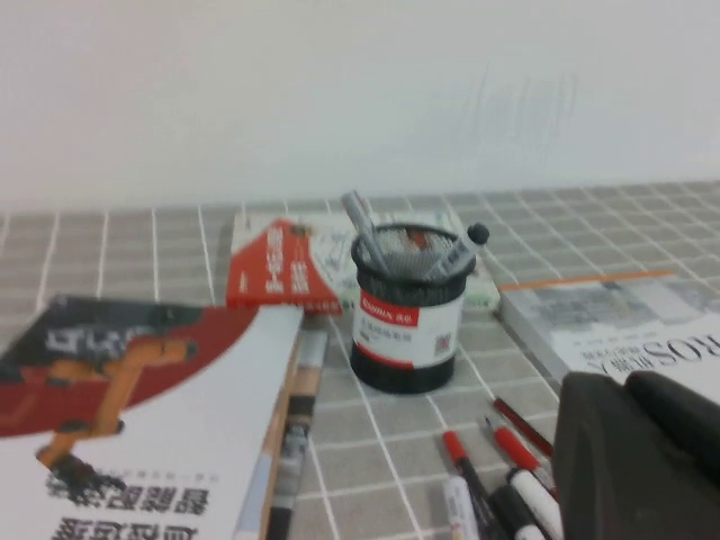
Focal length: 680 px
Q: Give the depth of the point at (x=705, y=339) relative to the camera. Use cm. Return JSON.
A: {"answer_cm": 56.6}
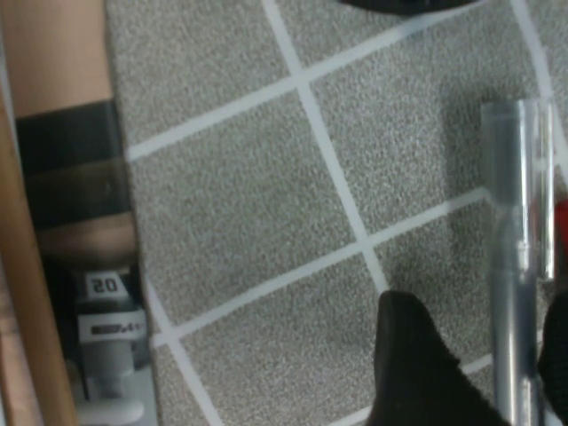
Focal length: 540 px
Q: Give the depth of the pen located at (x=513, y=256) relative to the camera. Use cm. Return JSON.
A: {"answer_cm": 12.4}
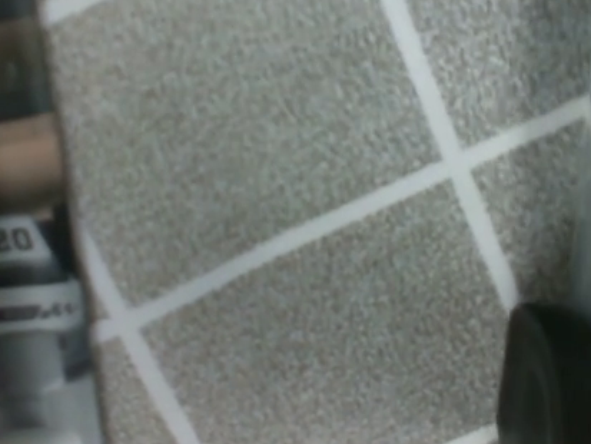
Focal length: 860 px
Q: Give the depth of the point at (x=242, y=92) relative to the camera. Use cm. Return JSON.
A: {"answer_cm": 10.8}
